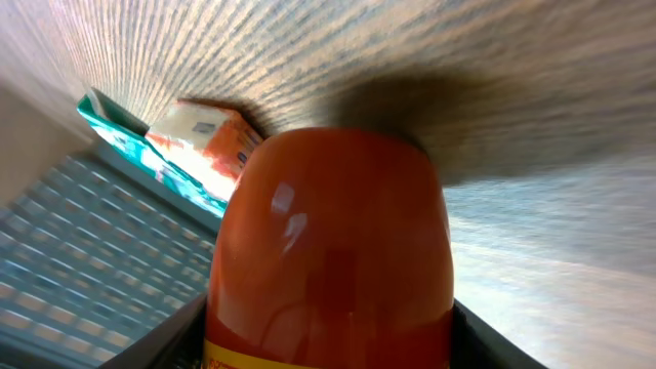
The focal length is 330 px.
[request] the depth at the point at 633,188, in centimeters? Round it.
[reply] Depth: 6 centimeters.
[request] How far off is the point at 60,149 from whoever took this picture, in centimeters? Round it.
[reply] 72 centimeters from the camera.
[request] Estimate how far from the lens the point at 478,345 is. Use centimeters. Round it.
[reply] 6 centimeters.
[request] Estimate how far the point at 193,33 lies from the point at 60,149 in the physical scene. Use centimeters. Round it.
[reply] 83 centimeters or so.
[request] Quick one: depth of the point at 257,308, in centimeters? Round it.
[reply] I'd say 7 centimeters.
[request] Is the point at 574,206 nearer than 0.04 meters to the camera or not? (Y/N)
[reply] N
